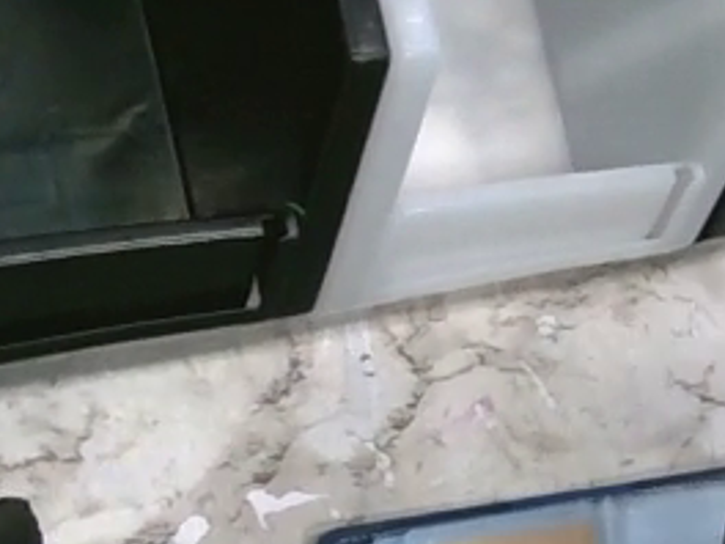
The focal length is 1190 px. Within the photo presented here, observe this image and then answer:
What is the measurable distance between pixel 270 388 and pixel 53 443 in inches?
2.11

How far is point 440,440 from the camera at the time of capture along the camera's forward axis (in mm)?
307

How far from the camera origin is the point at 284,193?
243 millimetres

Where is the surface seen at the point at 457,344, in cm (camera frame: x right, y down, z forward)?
(2.5, 2.0, 31.5)

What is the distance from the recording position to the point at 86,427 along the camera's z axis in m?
0.261

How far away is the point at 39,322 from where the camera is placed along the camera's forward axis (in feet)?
0.743

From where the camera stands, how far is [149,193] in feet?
0.904

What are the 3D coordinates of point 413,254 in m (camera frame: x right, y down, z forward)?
(0.012, -0.003, 0.267)

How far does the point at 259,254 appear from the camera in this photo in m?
0.243

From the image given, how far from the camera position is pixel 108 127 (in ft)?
0.900

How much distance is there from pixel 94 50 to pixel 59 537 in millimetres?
108

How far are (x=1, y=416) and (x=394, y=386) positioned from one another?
98mm

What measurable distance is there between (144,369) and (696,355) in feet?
0.581

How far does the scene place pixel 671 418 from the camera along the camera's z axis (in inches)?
13.82

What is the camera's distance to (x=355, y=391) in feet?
0.976

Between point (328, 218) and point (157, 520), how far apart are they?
8.0cm

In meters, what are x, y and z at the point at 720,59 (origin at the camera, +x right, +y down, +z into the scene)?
(0.090, -0.052, 0.297)
